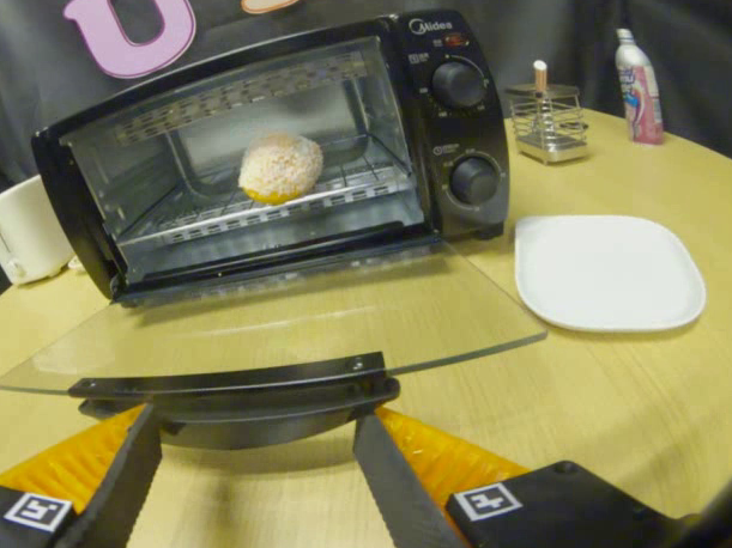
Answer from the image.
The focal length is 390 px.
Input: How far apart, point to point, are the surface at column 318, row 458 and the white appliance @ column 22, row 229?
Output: about 54.1 cm
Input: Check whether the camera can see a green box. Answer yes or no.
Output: no
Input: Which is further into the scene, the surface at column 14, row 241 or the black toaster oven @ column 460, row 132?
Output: the surface at column 14, row 241
